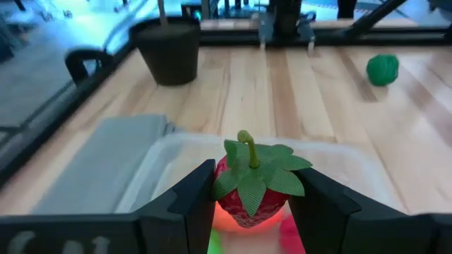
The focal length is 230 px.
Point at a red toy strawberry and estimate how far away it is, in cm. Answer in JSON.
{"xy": [256, 183], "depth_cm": 8.6}
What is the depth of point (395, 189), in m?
0.25
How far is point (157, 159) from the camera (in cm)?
28.0
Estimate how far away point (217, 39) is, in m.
0.55
